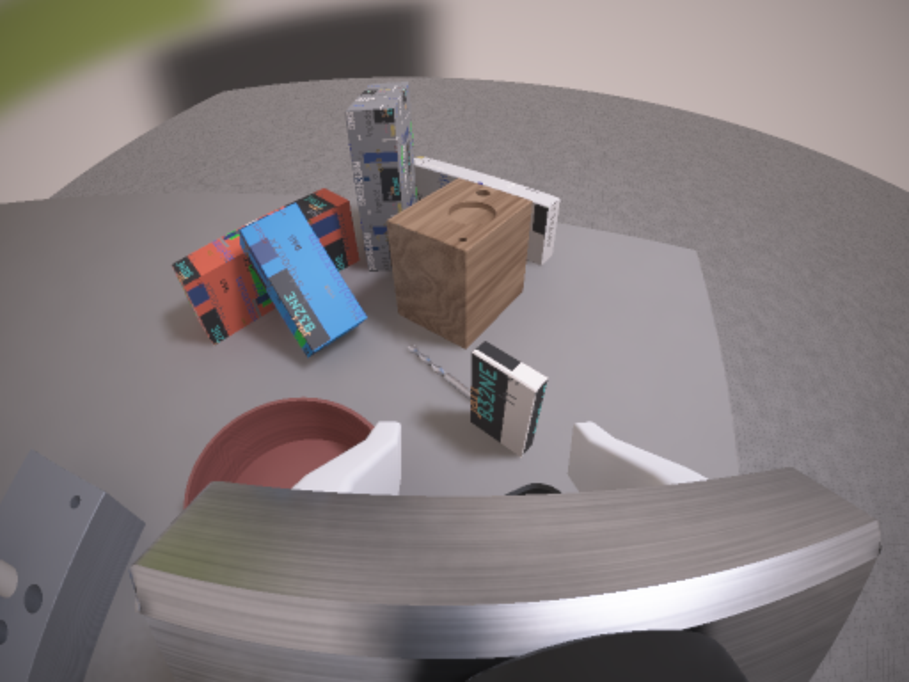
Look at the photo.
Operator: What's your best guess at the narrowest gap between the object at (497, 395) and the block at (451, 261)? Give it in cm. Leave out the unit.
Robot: 4.9
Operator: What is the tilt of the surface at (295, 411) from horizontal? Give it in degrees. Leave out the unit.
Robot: 82
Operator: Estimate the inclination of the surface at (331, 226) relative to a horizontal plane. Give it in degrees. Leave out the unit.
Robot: 90
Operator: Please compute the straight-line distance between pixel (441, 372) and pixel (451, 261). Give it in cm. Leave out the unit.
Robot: 6.8
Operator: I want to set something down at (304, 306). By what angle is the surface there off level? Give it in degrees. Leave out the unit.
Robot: 41
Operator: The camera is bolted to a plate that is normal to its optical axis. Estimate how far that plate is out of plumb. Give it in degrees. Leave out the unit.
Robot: 46
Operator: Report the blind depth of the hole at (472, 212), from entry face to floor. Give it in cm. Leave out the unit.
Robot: 0.4
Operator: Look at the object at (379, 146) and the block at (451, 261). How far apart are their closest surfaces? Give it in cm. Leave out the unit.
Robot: 2.7
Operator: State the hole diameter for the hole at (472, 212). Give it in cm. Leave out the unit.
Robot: 2.9
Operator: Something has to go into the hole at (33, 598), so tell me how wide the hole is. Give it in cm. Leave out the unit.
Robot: 1.6
